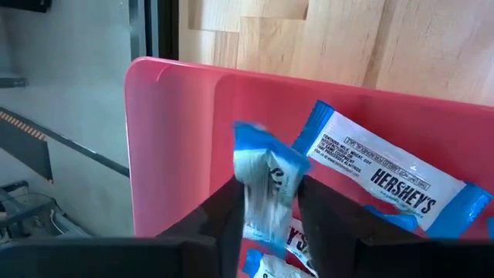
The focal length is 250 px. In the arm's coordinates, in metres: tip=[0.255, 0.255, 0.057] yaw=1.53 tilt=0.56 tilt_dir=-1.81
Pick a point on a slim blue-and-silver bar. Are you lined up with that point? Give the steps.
Slim blue-and-silver bar: at (265, 181)
Where the gripper would land: (272, 185)
Offset right in the image: about 0.004 m
Offset up in the image: about 0.006 m
Image right, in the arm's axes = (cos(yaw), sin(yaw)) = (cos(1.53), sin(1.53)) = (0.041, 0.999)
Image up, in the arm's axes = (-sin(yaw), cos(yaw)) = (-0.999, 0.041)
Move = offset right * image right + offset up * image up = 0.004 * (0.041, 0.999) + 0.006 * (-0.999, 0.041) = (-0.006, 0.004) m
Goal = tip + move = (0.255, 0.255) + (-0.006, 0.004) = (0.249, 0.259) m
Length of the move = sqrt((-0.006)^2 + 0.004^2) = 0.007 m
Lined up (within 0.02 m)? 0.007 < 0.02, so yes
